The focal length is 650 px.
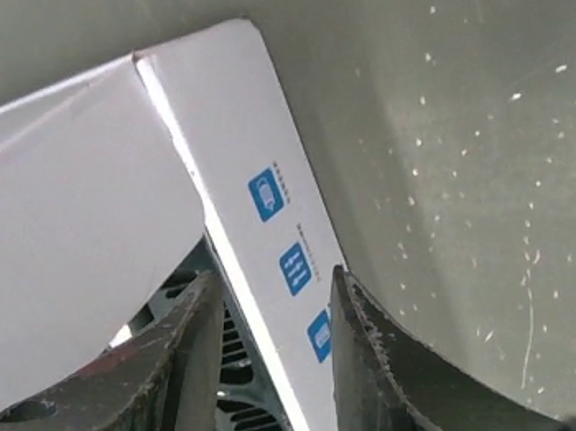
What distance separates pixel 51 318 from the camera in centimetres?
16.2

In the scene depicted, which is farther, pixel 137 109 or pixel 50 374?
pixel 137 109

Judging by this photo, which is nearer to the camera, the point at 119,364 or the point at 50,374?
the point at 119,364

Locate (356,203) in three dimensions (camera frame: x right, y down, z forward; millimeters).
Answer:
(27, -5, 251)

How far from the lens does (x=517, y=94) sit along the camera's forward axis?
20.0 cm

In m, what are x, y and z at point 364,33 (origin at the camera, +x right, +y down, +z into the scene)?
(0.026, -0.062, 0.218)

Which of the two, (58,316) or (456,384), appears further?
(58,316)

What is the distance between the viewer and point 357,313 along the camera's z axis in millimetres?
115

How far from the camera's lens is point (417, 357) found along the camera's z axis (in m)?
0.096

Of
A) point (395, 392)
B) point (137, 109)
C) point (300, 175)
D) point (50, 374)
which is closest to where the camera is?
point (395, 392)

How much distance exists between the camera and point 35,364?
0.157m

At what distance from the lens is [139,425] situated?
7.0 centimetres

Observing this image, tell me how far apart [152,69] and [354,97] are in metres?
0.074

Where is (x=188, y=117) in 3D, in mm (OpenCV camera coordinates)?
(-31, -31, 204)

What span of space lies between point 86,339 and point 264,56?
123 mm

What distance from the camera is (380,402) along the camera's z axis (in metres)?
0.079

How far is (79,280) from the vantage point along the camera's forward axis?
0.170 metres

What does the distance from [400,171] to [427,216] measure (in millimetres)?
19

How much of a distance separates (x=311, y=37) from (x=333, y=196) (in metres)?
0.063

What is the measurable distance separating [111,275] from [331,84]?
106mm

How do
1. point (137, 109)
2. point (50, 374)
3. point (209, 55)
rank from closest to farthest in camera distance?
point (50, 374) < point (137, 109) < point (209, 55)

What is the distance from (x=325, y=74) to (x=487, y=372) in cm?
13.2

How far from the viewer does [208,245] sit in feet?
0.696
